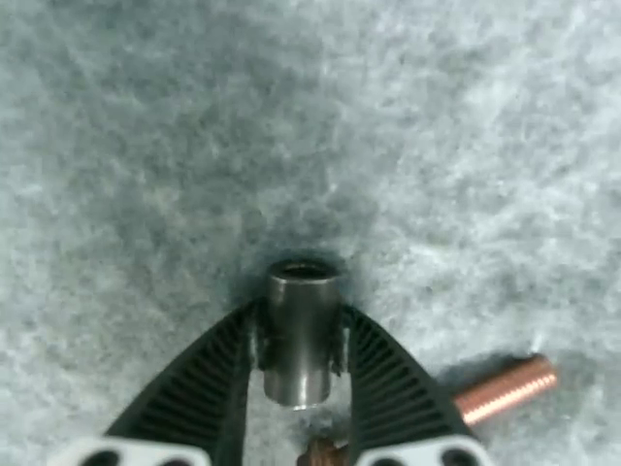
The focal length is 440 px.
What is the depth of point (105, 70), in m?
0.106
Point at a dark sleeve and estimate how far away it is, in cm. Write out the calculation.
Pixel: (302, 340)
Edges: (299, 259), (299, 409)
Size in pixels = 409 - 259 = 150 px
Physical size ≈ 3.8 cm
Distance from the camera = focal length * physical size / size in pixels = 440 * 3.8 / 150 = 11.1 cm
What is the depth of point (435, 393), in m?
0.089
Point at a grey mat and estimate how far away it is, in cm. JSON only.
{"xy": [147, 146], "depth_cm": 11.1}
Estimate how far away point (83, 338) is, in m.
0.129
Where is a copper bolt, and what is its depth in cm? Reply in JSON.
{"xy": [505, 389], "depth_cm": 12.0}
